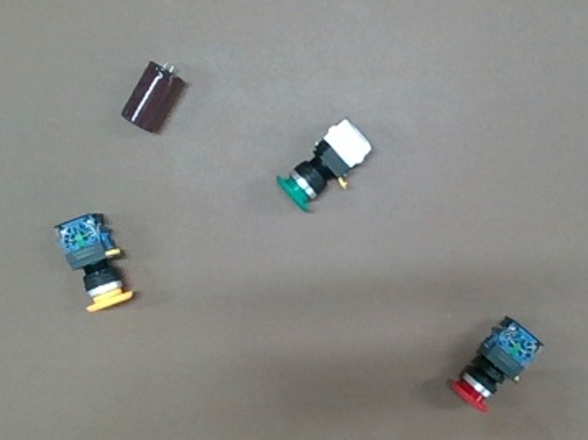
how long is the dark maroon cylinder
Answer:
~54mm
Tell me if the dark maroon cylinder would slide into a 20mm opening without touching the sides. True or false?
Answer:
false
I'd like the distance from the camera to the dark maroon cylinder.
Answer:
~514mm
